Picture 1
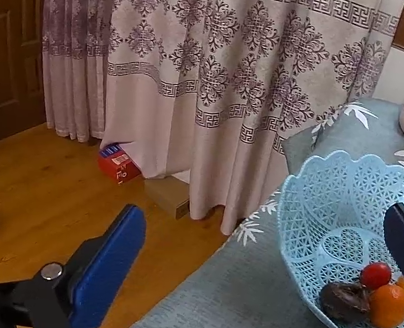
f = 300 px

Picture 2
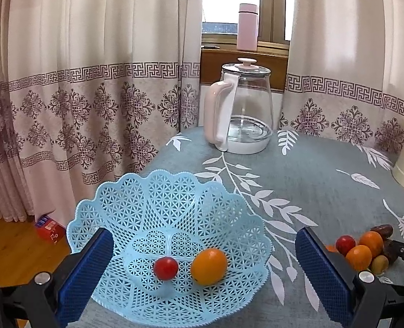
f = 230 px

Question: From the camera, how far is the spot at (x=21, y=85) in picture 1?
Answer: 141.4 centimetres

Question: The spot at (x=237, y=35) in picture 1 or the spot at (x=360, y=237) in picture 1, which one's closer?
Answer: the spot at (x=360, y=237) in picture 1

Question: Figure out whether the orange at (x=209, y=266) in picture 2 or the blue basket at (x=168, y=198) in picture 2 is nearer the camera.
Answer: the orange

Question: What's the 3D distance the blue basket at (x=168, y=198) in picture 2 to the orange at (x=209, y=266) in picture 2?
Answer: 12.6 centimetres

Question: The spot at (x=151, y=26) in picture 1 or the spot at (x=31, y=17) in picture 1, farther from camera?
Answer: the spot at (x=31, y=17) in picture 1

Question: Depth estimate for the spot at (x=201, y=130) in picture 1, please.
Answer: 92.8 centimetres

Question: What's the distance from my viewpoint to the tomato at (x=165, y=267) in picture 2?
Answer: 21.5 centimetres

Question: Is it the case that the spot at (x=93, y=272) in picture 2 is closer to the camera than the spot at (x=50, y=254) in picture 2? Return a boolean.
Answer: true

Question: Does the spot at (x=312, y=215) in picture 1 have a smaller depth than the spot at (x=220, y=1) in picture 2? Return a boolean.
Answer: true

